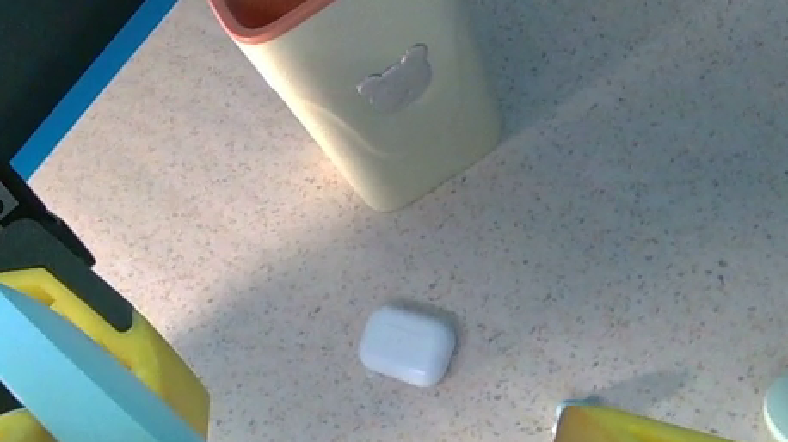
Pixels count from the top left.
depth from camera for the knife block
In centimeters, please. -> 36.2 cm or so.
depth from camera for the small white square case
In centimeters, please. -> 42.1 cm or so.
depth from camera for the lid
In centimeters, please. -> 8.5 cm or so.
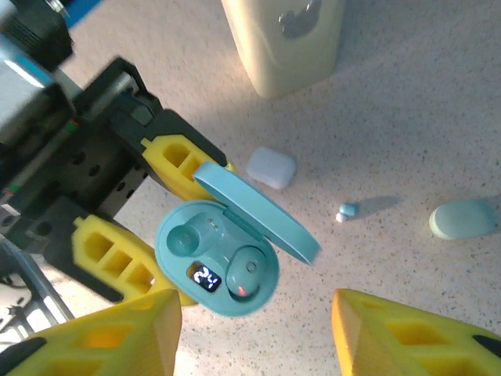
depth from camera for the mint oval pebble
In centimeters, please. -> 31.9 cm or so.
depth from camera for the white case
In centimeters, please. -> 38.1 cm or so.
